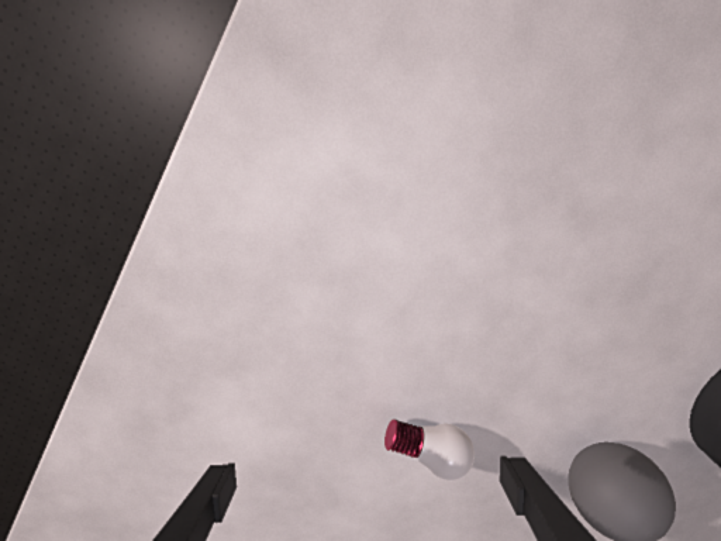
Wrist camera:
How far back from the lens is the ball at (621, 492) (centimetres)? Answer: 20.0
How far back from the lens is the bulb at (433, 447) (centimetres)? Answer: 21.0
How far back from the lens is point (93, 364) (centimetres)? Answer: 21.3
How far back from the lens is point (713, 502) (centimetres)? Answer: 26.0
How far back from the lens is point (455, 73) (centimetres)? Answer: 16.5
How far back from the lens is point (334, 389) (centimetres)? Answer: 22.2
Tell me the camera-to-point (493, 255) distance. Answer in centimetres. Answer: 19.5
